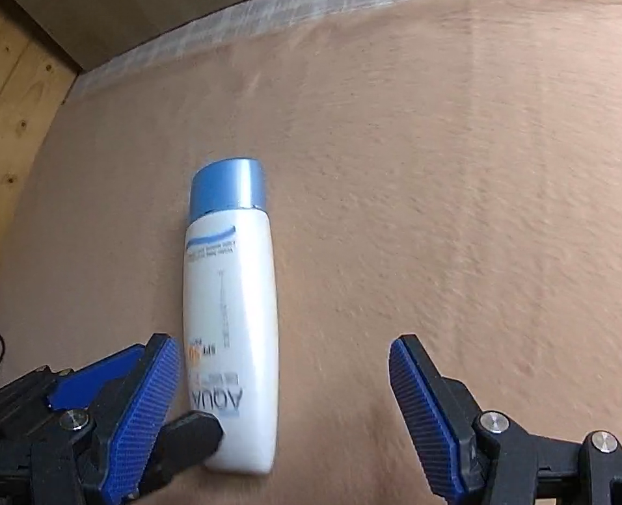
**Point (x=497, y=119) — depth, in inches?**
6.1 inches

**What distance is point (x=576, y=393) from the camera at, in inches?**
4.4 inches

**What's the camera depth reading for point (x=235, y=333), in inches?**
6.2 inches

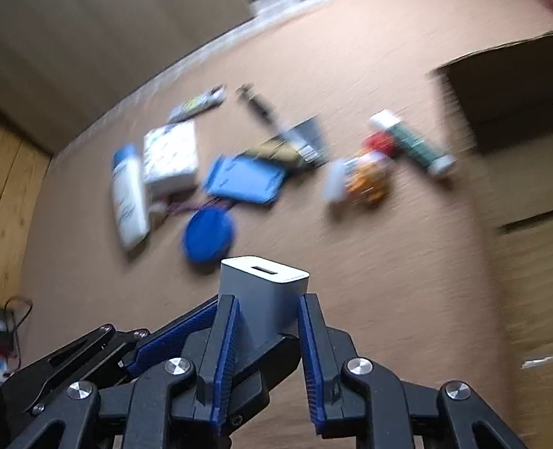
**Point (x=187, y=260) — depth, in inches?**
11.5 inches

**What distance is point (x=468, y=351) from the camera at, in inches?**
6.2 inches

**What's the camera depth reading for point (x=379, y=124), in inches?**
9.0 inches

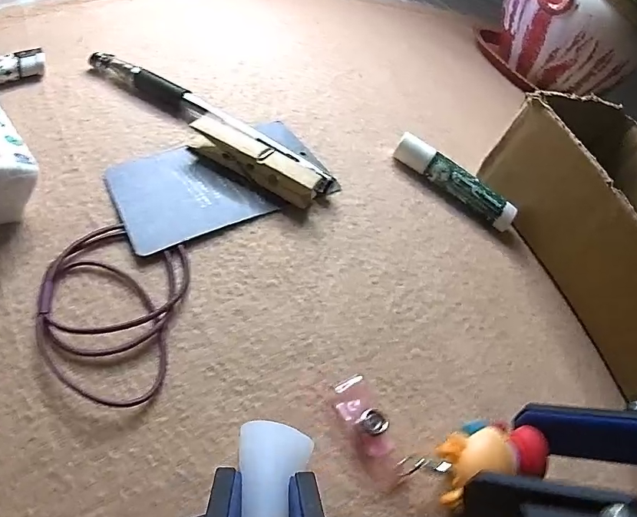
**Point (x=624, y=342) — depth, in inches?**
8.0 inches

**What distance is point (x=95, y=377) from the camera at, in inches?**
5.0 inches

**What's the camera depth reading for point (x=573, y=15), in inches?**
13.1 inches

